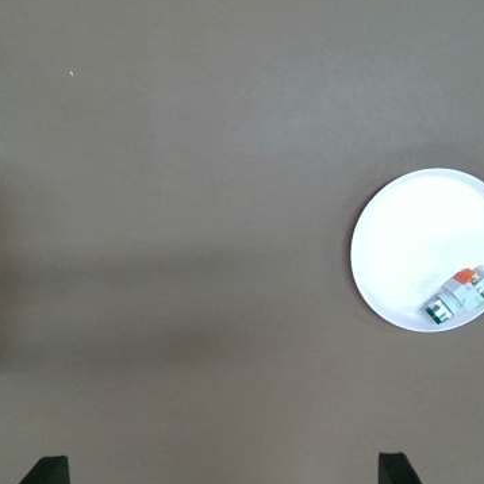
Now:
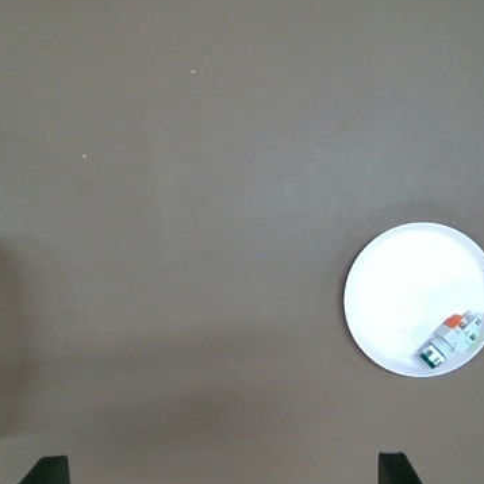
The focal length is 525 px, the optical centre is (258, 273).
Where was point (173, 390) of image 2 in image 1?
[165, 332]
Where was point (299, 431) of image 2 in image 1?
[294, 380]
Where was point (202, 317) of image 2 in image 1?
[198, 258]
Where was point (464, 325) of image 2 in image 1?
[476, 281]
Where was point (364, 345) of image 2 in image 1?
[368, 296]
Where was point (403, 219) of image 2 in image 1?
[421, 163]
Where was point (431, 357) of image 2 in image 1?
[438, 312]
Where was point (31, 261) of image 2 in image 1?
[13, 189]
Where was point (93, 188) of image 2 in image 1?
[82, 110]
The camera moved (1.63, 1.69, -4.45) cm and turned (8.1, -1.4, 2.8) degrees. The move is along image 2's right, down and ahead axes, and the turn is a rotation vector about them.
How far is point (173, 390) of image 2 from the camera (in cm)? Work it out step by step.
Same point in image 1: (165, 332)
Lens distortion: small
With the camera's turn undone = (165, 332) rotated by (-8.1, 1.4, -2.8) degrees = (181, 413)
Parallax in y = 413 - 390 = 23 px
Pixels from centre = 413 - 273 = 140 px
Depth = (focal length * move down - pixels from centre * move ahead) / parallax = (525 * 1.69 - 140 * (-4.45)) / 23 = (887.25 - (-623)) / 23 = 1510.25 / 23 = 65.7 cm
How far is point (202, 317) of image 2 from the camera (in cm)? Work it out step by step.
Same point in image 1: (198, 258)
Lens distortion: small
With the camera's turn undone = (198, 258) rotated by (-8.1, 1.4, -2.8) degrees = (212, 335)
Parallax in y = 335 - 317 = 18 px
Pixels from centre = 335 - 273 = 62 px
Depth = (focal length * move down - pixels from centre * move ahead) / parallax = (525 * 1.69 - 62 * (-4.45)) / 18 = (887.25 - (-275.9)) / 18 = 1163.15 / 18 = 64.6 cm
